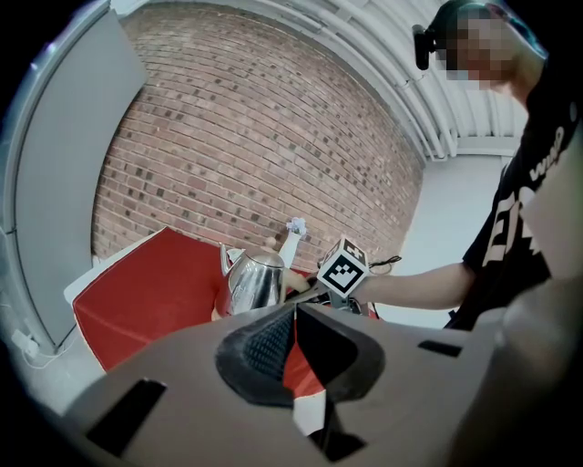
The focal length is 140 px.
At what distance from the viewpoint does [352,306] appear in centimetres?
25.3

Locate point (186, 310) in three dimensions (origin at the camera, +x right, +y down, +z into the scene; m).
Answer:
(-0.264, 0.193, 0.265)

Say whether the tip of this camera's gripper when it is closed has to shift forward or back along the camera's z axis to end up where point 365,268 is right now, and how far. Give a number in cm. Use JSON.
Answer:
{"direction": "forward", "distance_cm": 10.2}

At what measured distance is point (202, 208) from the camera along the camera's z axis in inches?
26.31

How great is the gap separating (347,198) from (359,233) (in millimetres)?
340

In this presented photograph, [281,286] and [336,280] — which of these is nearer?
[336,280]

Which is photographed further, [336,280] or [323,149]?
[323,149]

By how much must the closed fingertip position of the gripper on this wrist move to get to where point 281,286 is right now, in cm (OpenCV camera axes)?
(-3.1, 6.5, 18.0)

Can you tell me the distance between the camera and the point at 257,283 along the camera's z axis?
0.27 metres

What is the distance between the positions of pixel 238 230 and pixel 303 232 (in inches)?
15.00

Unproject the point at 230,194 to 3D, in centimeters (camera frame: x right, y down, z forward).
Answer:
(-33.9, -21.1, 70.6)

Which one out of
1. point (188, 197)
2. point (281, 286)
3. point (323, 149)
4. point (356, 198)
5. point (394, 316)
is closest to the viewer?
point (281, 286)

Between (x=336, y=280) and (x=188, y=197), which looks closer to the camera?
(x=336, y=280)

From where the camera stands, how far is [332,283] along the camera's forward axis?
225 millimetres

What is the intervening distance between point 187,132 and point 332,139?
90.6 centimetres

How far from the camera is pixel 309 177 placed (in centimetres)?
84.4

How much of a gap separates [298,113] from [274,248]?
2.921ft

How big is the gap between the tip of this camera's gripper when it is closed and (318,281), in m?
0.18

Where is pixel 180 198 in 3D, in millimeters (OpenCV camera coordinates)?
(-604, -188, 613)

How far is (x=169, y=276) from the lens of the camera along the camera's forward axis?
0.34m

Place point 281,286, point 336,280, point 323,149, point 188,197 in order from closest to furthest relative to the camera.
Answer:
point 336,280 < point 281,286 < point 188,197 < point 323,149

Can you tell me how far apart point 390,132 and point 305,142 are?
3.367ft

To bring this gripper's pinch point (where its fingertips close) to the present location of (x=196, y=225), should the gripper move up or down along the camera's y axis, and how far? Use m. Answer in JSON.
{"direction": "up", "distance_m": 0.094}

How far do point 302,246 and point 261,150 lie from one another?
66.4 centimetres

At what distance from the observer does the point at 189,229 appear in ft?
2.18

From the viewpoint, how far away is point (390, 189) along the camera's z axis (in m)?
1.16

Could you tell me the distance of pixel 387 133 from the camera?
1011 mm
